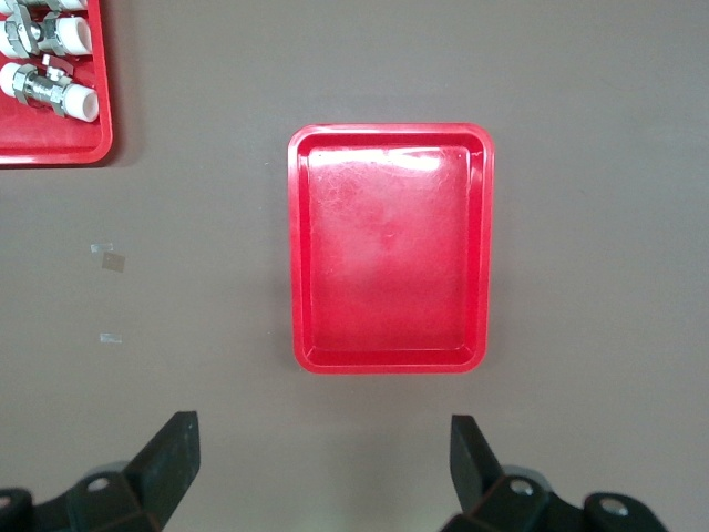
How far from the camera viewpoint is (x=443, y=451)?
2.120 ft

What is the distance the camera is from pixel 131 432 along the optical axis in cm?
64.0

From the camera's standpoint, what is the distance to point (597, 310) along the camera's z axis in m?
0.610

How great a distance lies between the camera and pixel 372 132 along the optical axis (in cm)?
53.6

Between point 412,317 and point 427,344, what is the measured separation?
0.149 feet

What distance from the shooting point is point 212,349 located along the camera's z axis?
619 millimetres

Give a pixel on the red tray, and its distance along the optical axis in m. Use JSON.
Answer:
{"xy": [388, 248], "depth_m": 0.594}

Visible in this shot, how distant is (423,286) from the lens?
0.603m

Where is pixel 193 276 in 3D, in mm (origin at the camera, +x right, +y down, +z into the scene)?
(-230, 12, 602)

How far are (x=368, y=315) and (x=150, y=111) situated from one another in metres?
0.403

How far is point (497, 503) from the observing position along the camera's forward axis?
99mm

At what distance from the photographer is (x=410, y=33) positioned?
0.550m

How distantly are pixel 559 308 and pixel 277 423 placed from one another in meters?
0.445

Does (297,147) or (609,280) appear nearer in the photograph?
(297,147)

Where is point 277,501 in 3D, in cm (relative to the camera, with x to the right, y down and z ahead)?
(-12.4, 36.2, 66.0)

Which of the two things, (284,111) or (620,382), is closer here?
(284,111)

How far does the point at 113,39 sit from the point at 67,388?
0.494m

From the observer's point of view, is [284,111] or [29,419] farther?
[29,419]
